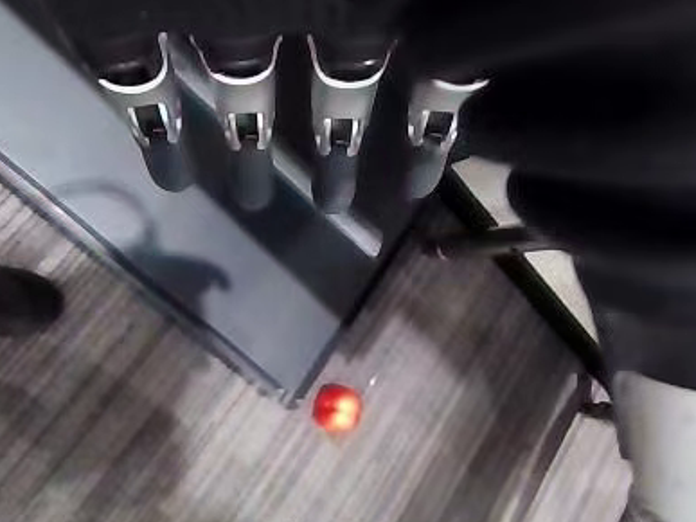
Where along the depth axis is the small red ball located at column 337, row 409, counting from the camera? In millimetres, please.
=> 640 millimetres
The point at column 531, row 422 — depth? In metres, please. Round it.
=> 0.85 metres
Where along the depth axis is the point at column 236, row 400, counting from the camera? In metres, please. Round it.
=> 0.62 metres
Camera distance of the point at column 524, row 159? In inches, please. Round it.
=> 3 inches
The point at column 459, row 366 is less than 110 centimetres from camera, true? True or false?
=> true
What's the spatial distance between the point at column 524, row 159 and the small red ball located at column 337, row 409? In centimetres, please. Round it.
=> 60 centimetres
